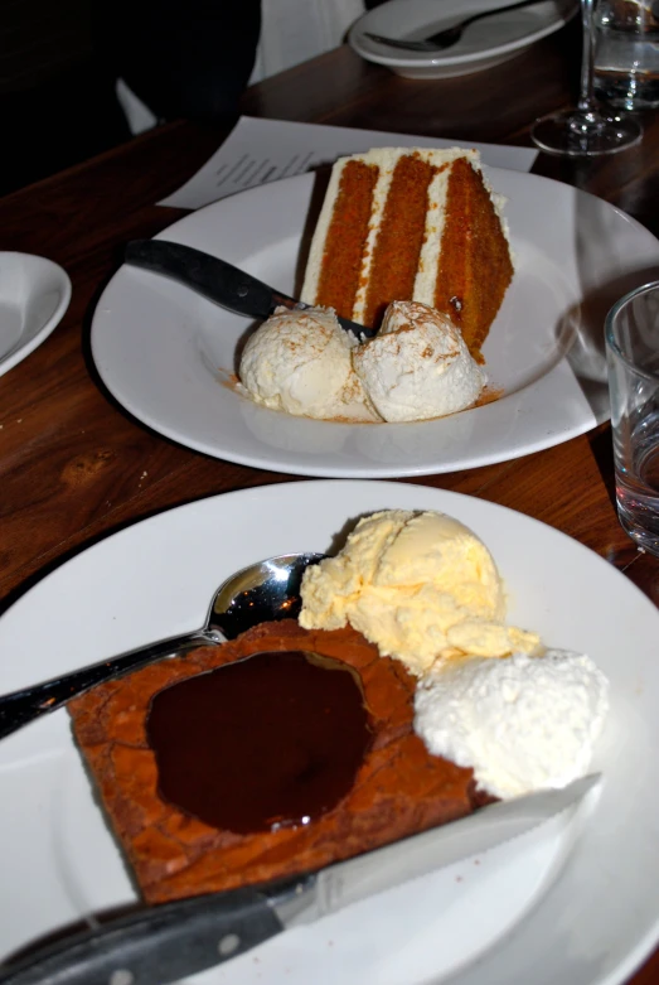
Please work out how wide the knife near (219,280) is. Give it in cm. -> 1.8
Please work out how wide the chocolate sauce pooled on dessert is. Give it in cm. -> 5.9
Please work out how wide the slice of carrot cake is. Give it in cm. -> 8.4
Please work out how wide the whipped cream dollop near (515,718) is. Give it in cm. -> 5.2
Next: overall length of the chocolate tart. Give it in cm. -> 10.2
Estimate the physical length of the scoop of vanilla ice cream near (415,590) from the picture. Give it in cm. -> 7.2
